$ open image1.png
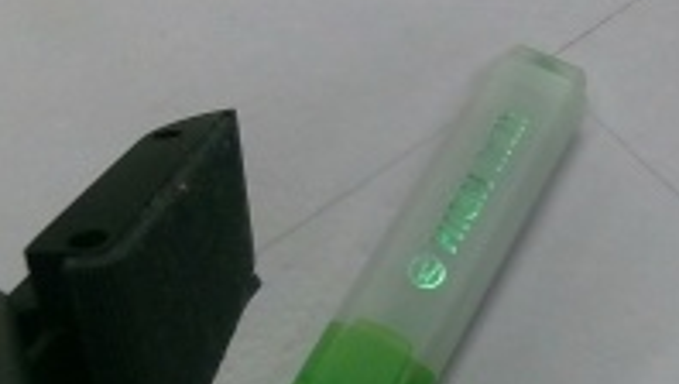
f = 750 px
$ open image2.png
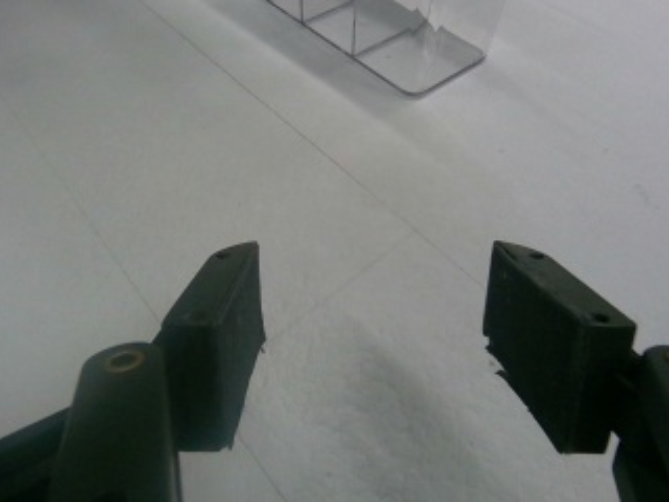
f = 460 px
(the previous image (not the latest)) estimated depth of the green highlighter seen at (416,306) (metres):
0.15
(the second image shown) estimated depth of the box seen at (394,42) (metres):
0.24
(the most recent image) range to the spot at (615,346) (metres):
0.07
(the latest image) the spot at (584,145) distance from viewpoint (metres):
0.20
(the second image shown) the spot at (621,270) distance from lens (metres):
0.17
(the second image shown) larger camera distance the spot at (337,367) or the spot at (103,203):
spot at (103,203)
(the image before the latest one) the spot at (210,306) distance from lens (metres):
0.10
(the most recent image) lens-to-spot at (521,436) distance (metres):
0.13
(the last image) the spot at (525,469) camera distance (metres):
0.13
